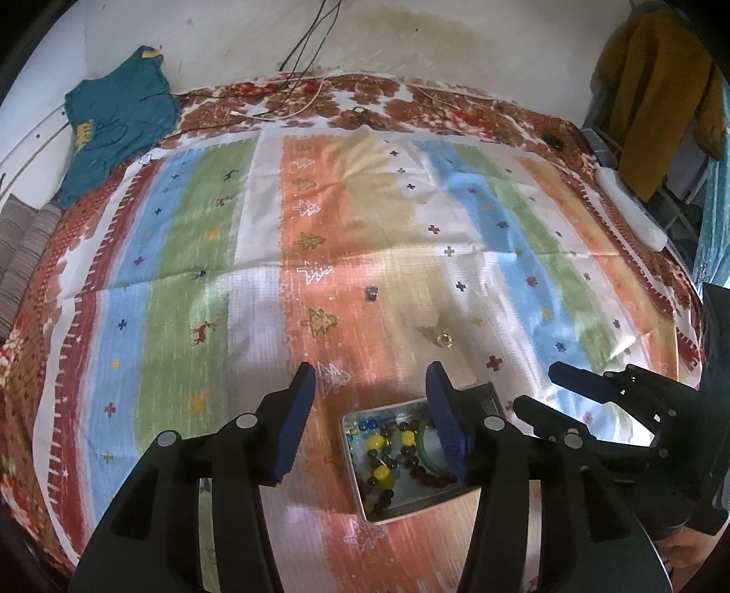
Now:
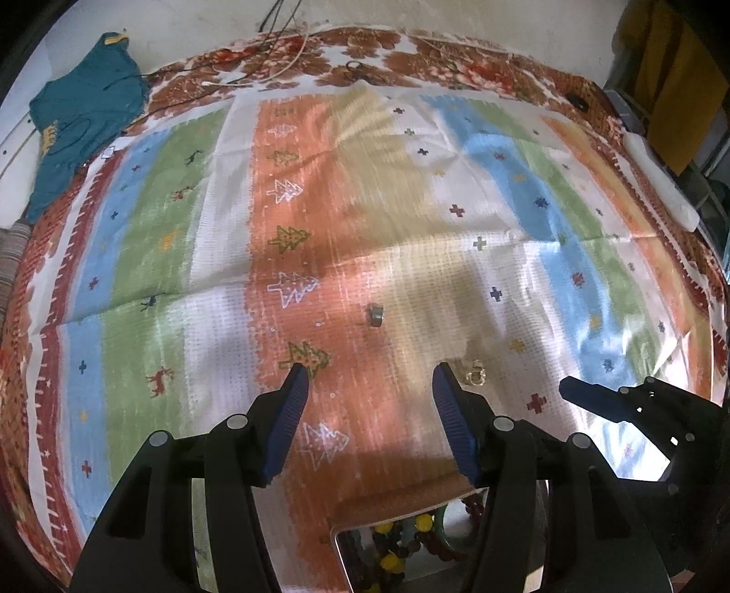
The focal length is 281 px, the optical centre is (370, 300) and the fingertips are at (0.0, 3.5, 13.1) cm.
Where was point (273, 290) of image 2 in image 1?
[301, 271]
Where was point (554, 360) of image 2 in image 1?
[507, 334]
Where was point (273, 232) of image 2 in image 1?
[298, 236]
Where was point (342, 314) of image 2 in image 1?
[348, 292]
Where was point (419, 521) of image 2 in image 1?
[404, 435]
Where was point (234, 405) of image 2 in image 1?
[266, 347]
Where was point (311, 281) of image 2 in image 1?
[328, 267]
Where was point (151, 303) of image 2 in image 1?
[201, 274]
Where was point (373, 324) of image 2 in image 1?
[370, 300]
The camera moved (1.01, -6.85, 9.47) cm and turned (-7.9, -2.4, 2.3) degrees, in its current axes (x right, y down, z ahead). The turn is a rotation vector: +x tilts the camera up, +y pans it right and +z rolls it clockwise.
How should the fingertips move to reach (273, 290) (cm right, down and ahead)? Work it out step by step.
In image 1: (301, 271)
Lens distortion: small
Corrected for the turn = (301, 271) rotated by (7.9, 2.4, -2.3) degrees = (310, 234)
Shift in y = 234 - 290 = -56 px
Pixels from centre = 234 - 300 = -66 px
Depth = (focal length * move down - pixels from centre * move ahead) / shift = (281 * (-6.85) - (-66) * 9.47) / (-56) = (-1924.85 - (-625.02)) / (-56) = -1299.83 / (-56) = 23.2 cm
Right of the camera: about -8.3 cm
Down from the camera: about -0.9 cm
From the fingertips = (right, down, depth) - fingertips = (-8.3, -0.9, 23.2) - (0.0, 3.5, 13.1) = (-8.3, -4.4, 10.1) cm
Between the fingers? no
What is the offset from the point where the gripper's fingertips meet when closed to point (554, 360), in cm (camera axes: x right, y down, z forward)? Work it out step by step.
In image 1: (507, 334)
Lens distortion: too large to triangulate
Estimated depth: about 23.1 cm
Right of the camera: about 18.3 cm
Down from the camera: about 5.9 cm
From the fingertips = (right, down, depth) - fingertips = (18.3, 5.9, 23.1) - (0.0, 3.5, 13.1) = (18.3, 2.4, 10.0) cm
Between the fingers? no
